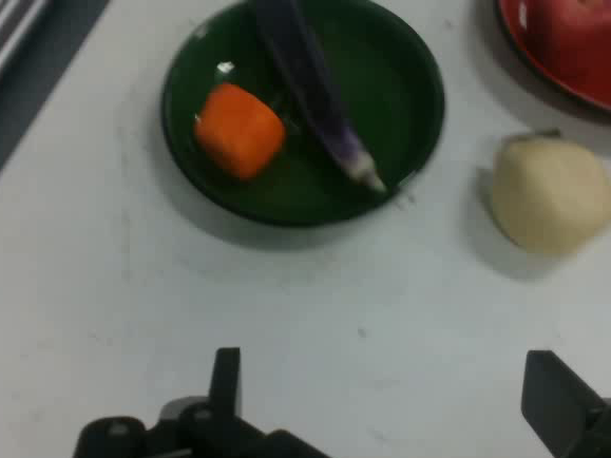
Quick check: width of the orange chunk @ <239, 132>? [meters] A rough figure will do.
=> 0.07 meters.
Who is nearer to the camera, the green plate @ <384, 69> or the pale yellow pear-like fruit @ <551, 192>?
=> The pale yellow pear-like fruit.
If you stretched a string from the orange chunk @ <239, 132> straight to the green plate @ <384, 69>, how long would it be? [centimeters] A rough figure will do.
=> 15 centimeters.
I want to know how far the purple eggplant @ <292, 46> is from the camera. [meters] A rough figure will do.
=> 0.50 meters.
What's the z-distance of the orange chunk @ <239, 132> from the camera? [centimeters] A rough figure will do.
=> 47 centimeters.
